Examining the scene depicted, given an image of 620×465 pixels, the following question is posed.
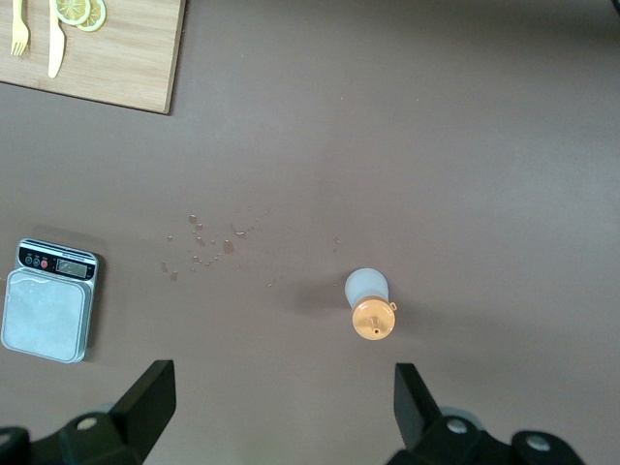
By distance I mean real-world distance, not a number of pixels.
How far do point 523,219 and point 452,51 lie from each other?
285 mm

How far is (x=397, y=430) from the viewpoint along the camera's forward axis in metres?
0.653

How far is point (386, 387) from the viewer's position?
64.5 centimetres

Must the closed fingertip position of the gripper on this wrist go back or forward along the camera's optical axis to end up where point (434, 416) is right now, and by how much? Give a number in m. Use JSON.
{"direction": "back", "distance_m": 0.051}

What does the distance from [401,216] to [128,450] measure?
554mm

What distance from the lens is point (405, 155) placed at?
0.597 metres

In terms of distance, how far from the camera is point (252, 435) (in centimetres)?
67.6

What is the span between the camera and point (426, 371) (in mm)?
636

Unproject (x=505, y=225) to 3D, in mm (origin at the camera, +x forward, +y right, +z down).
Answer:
(597, 309, -15)

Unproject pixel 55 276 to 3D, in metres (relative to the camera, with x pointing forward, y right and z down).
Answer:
(0.641, -0.443, 0.073)

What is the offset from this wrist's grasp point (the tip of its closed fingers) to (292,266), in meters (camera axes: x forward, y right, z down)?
(0.470, -0.024, -0.005)

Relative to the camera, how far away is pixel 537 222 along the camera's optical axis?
59.3 centimetres

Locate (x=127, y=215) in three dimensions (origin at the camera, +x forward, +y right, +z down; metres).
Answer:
(0.646, -0.320, -0.032)

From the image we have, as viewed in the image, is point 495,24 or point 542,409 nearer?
point 495,24

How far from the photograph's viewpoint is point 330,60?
0.589 m

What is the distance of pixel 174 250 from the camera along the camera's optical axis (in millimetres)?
646

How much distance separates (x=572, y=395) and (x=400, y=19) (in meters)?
0.673

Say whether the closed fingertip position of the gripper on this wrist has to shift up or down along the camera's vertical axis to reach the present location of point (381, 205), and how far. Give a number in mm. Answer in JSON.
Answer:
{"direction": "up", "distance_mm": 106}

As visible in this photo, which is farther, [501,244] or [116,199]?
[116,199]

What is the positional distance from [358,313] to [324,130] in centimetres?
30.0

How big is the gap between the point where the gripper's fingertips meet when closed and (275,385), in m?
0.541

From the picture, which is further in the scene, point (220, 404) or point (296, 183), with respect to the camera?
point (220, 404)

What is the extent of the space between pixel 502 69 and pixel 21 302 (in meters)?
0.878

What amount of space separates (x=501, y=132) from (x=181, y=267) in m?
0.569

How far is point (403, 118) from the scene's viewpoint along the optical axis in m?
0.591
